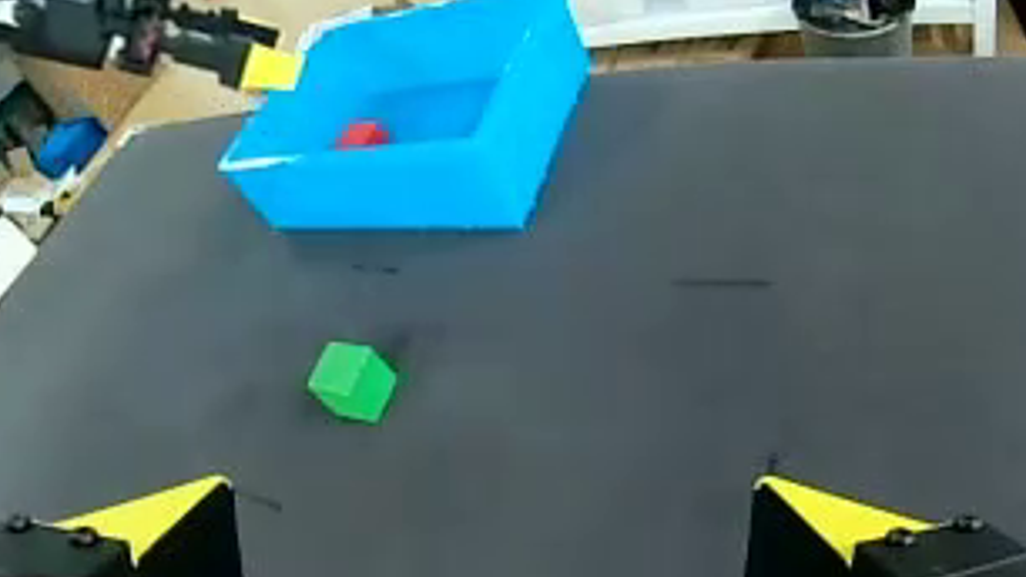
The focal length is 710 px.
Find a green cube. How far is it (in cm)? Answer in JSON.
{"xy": [357, 377], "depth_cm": 34.9}
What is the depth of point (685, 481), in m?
0.28
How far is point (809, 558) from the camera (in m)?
0.09
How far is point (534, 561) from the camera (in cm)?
27.7
